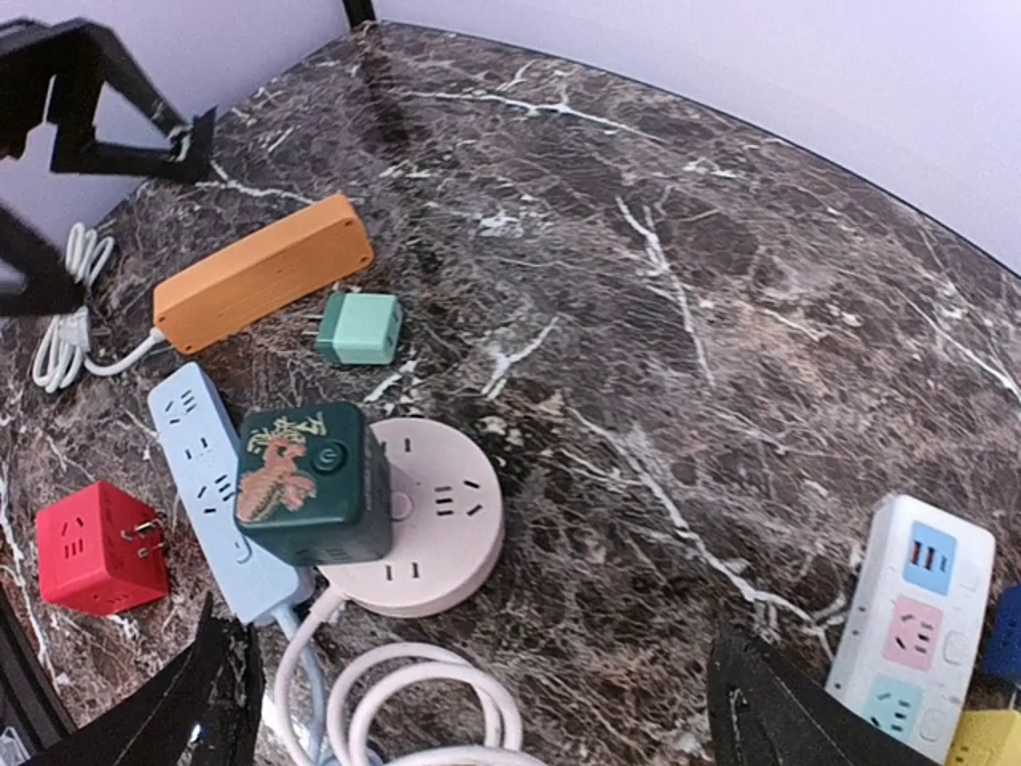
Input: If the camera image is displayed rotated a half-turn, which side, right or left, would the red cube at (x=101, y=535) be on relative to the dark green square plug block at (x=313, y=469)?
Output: right
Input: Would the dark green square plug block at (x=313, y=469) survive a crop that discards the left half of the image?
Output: no
